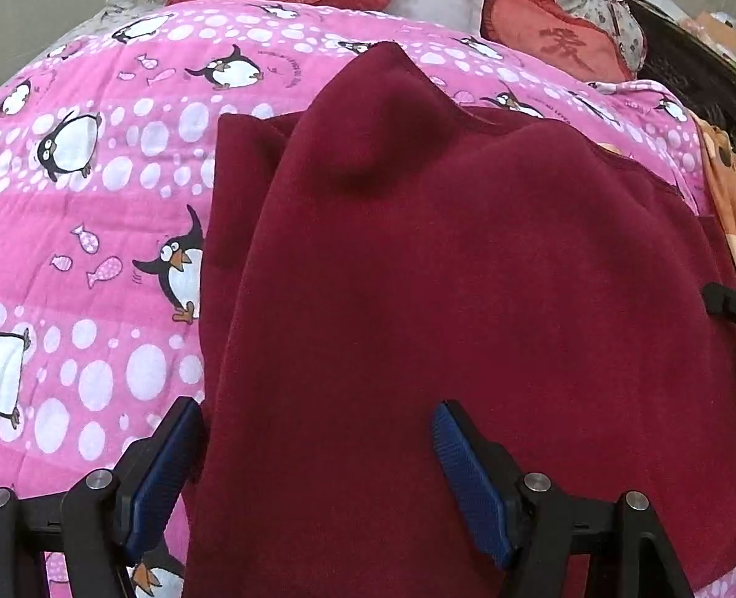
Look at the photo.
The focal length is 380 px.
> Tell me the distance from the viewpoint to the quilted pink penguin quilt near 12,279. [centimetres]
13.0 cm.
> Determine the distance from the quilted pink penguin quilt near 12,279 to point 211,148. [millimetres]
~129 mm
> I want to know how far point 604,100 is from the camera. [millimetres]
The camera is 319 mm from point 604,100.
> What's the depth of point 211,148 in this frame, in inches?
7.0 in from the camera.
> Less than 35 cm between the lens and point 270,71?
Yes.
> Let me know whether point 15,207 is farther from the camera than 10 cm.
Yes.
